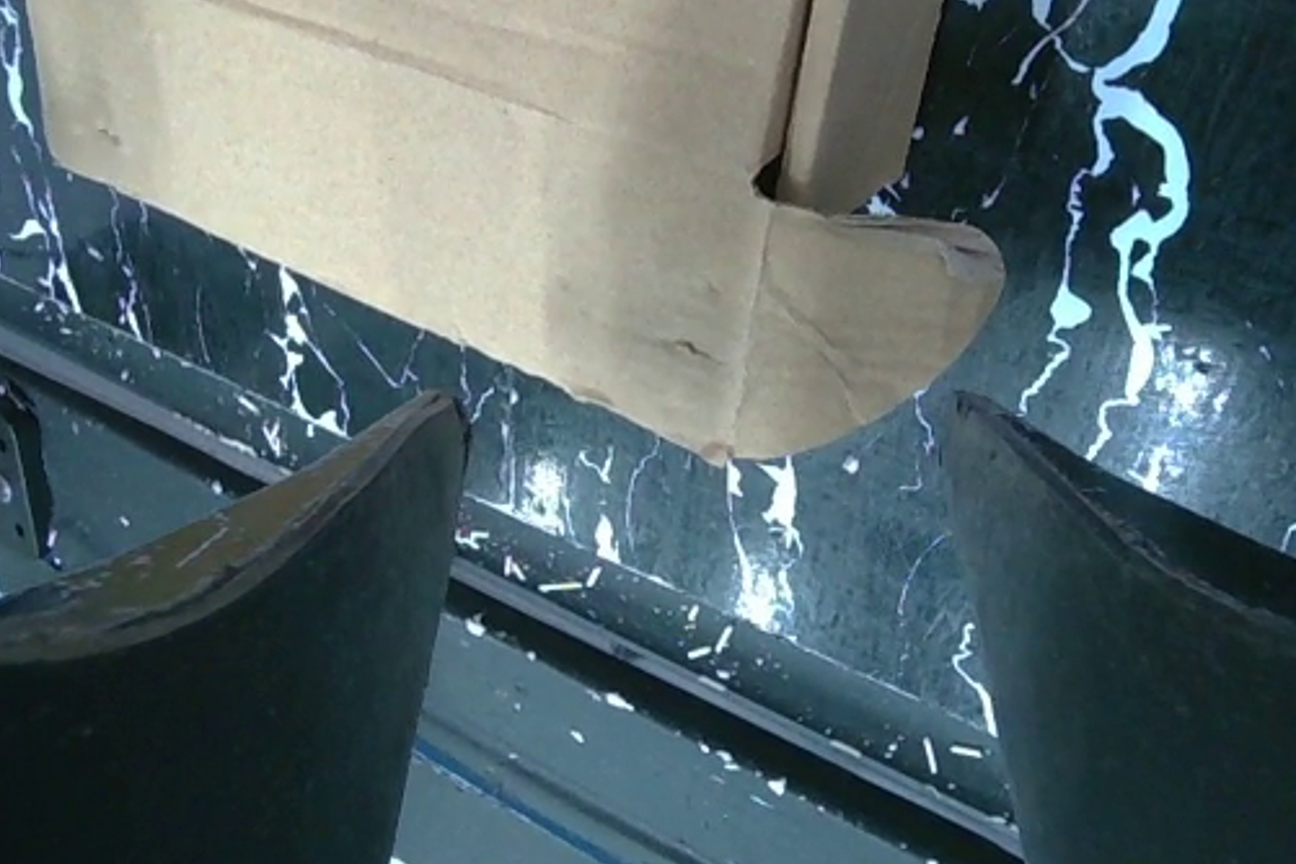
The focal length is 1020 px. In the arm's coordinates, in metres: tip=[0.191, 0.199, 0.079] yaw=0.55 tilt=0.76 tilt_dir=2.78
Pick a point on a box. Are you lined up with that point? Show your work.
Box: at (479, 21)
Where the gripper would land, going straight down: (743, 396)
Offset right in the image ≈ -0.044 m
Offset up in the image ≈ 0.056 m
Image right, in the arm's axes = (cos(yaw), sin(yaw)) = (cos(0.55), sin(0.55)) = (0.853, 0.523)
Image up, in the arm's axes = (-sin(yaw), cos(yaw)) = (-0.523, 0.853)
Move = offset right · image right + offset up · image up = -0.044 · (0.853, 0.523) + 0.056 · (-0.523, 0.853) = (-0.067, 0.025) m
New position = tip + move = (0.191, 0.199) + (-0.067, 0.025) = (0.124, 0.224) m
Distance to move = √((-0.067)² + 0.025²) = 0.072 m
Lined up (within 0.02 m)? 0.072 ≥ 0.02, so no
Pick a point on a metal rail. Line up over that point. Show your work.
Metal rail: at (660, 671)
Where the gripper would land, going straight down: (743, 396)
Offset right in the image ≈ -0.068 m
Offset up in the image ≈ -0.126 m
Image right, in the arm's axes = (cos(yaw), sin(yaw)) = (cos(0.55), sin(0.55)) = (0.853, 0.523)
Image up, in the arm's axes = (-sin(yaw), cos(yaw)) = (-0.523, 0.853)
Move = offset right · image right + offset up · image up = -0.068 · (0.853, 0.523) + (-0.126) · (-0.523, 0.853) = (0.008, -0.143) m
New position = tip + move = (0.191, 0.199) + (0.008, -0.143) = (0.199, 0.056) m
Distance to move = √(0.008² + (-0.143)²) = 0.143 m
Already lined up (within 0.02 m)? 0.143 ≥ 0.02, so no
